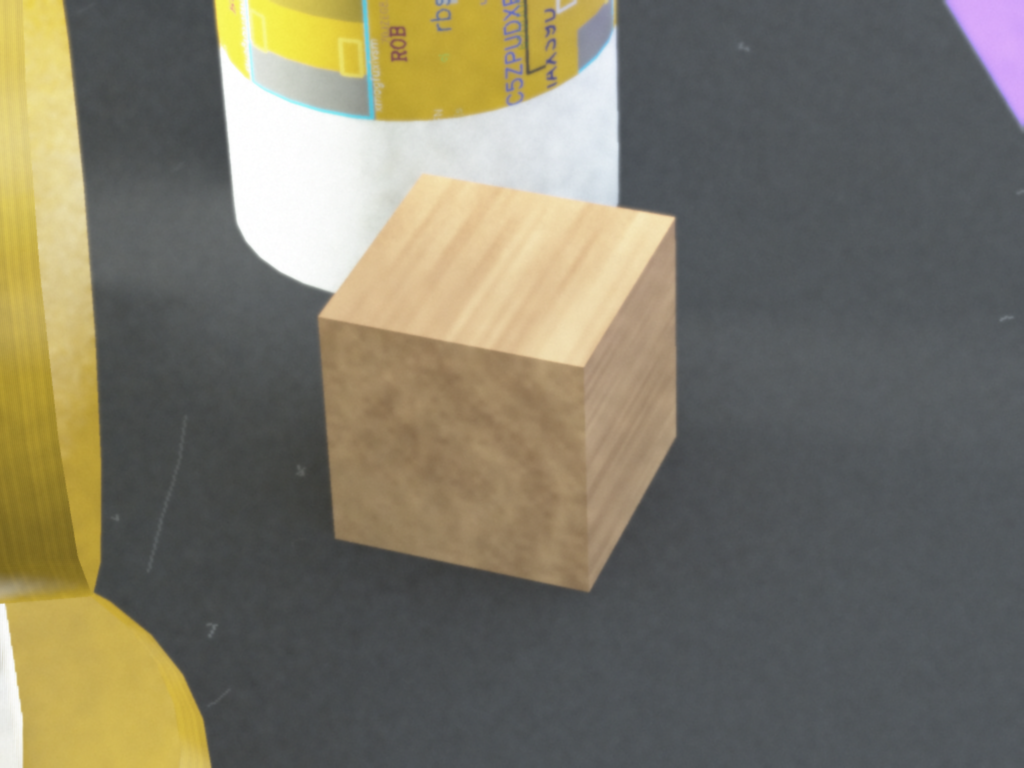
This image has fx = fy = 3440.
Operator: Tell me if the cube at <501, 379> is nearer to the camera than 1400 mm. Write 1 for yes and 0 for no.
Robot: 1
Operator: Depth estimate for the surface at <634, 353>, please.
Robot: ~579 mm
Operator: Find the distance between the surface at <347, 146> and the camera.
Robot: ~634 mm
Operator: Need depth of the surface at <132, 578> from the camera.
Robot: ~587 mm
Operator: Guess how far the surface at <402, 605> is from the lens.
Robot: ~578 mm
